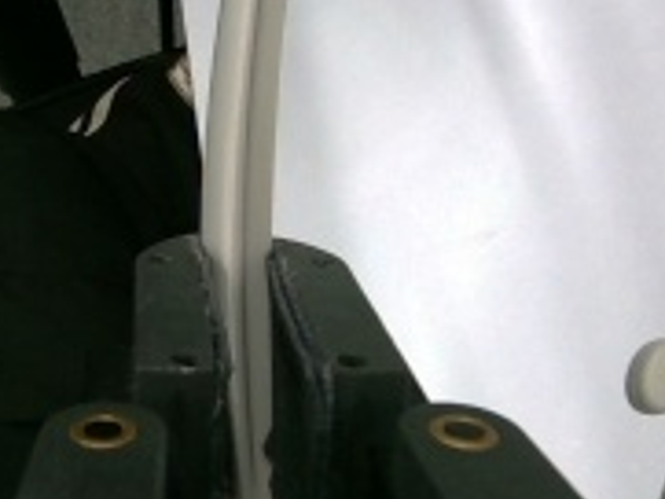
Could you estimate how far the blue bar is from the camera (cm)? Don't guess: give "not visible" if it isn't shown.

not visible

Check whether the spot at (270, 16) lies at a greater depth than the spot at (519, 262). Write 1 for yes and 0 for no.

0

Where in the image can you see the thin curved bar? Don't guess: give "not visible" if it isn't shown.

(240, 93)

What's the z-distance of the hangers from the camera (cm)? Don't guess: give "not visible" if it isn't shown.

not visible

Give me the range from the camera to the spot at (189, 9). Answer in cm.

roughly 27.0cm

